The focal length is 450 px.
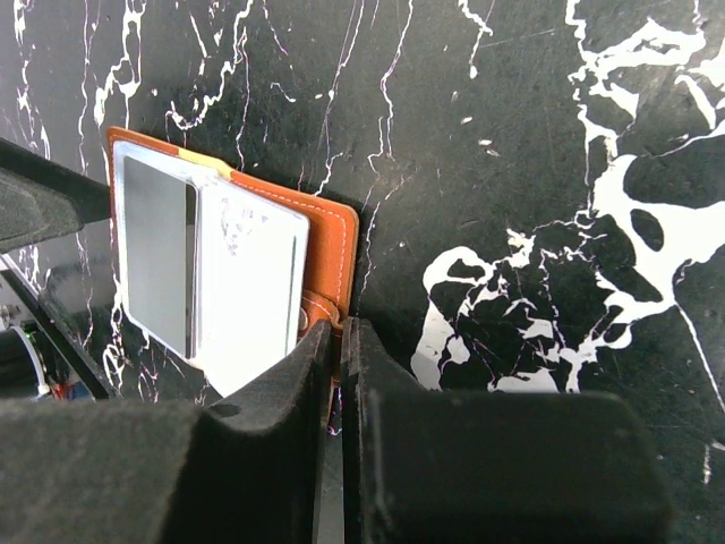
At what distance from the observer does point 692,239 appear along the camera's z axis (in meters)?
0.092

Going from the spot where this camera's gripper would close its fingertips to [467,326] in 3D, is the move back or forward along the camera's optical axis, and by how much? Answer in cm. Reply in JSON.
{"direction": "back", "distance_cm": 2.0}

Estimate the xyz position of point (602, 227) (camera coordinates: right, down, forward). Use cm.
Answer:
(5.5, -1.1, 10.2)

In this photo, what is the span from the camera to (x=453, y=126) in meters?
0.119

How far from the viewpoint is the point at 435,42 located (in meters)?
0.117

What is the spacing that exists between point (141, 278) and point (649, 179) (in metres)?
0.215

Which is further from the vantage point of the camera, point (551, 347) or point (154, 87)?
point (154, 87)

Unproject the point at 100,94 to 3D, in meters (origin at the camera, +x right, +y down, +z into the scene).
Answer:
(-0.138, -0.095, 0.231)

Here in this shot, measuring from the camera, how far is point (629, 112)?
3.71 inches

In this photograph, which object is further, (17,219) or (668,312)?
(17,219)

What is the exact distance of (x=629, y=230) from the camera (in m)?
0.099

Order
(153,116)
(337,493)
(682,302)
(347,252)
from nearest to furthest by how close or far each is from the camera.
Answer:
(682,302), (347,252), (337,493), (153,116)

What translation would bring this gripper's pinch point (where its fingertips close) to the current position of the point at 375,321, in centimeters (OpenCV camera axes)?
(1.2, -0.2, 0.1)

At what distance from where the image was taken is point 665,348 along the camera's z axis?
10.0 cm

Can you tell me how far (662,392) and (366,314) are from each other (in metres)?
0.086

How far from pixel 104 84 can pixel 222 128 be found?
10.0 centimetres

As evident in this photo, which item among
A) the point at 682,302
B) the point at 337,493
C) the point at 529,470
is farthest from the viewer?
the point at 337,493

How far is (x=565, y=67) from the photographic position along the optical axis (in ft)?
0.327

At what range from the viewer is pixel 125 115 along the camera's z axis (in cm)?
22.0

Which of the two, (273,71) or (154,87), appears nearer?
(273,71)

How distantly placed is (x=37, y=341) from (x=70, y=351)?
0.034 m

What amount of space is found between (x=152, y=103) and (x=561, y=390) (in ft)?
0.671

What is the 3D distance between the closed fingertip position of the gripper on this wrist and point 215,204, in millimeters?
71

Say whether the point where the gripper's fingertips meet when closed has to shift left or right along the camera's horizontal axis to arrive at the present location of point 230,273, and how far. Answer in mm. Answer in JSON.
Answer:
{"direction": "left", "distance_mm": 45}

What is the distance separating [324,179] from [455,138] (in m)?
0.049

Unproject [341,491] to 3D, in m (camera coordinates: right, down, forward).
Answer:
(-0.009, 0.088, 0.181)

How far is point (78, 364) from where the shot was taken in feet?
1.132
